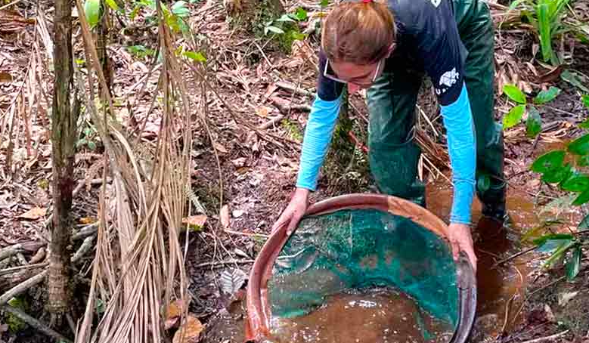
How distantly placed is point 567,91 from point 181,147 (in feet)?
7.05

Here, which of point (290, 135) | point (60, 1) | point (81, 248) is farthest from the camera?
point (290, 135)

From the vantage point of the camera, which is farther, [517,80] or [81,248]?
[517,80]

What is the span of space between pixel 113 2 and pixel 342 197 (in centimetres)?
95

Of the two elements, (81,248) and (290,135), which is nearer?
(81,248)

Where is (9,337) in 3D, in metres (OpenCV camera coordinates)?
(-0.84, 0.49, 2.35)

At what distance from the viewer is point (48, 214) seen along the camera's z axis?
2804mm

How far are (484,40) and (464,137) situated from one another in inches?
20.1

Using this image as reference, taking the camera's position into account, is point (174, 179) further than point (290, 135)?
No

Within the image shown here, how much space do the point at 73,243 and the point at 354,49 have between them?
1.19m

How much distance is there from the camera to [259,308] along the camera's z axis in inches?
102

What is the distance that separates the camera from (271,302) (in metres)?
2.67

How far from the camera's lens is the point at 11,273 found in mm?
2450

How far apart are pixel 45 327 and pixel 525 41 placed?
9.08 ft

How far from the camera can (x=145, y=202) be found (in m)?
2.15

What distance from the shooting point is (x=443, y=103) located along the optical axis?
224cm

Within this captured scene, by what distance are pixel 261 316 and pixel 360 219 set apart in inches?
18.5

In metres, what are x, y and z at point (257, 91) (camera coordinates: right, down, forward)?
(-0.18, -0.38, 3.76)

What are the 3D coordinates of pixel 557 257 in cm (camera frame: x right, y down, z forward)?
(84, 28, 250)

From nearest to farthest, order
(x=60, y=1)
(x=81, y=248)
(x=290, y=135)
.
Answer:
1. (x=60, y=1)
2. (x=81, y=248)
3. (x=290, y=135)

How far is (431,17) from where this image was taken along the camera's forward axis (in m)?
2.19

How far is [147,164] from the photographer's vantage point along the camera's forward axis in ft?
8.14

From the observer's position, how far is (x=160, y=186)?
84.8 inches
